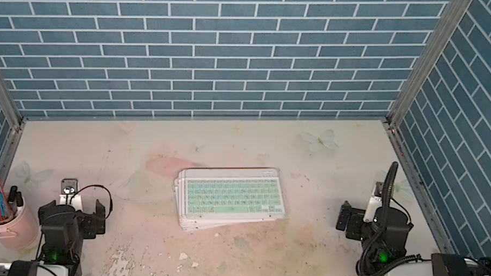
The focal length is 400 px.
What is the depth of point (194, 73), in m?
1.143
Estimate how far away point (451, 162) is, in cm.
101.8
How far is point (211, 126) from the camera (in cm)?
122.7
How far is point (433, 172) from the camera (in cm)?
108.9
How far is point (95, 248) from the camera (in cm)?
95.6
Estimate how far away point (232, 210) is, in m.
0.992
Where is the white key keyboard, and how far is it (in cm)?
(187, 224), 98.6 cm
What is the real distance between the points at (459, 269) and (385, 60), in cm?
76.0
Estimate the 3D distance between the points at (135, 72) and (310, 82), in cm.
51.0
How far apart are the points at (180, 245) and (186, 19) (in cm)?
56.6
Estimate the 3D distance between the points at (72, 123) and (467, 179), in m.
1.080
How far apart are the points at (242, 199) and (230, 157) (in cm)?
17.8
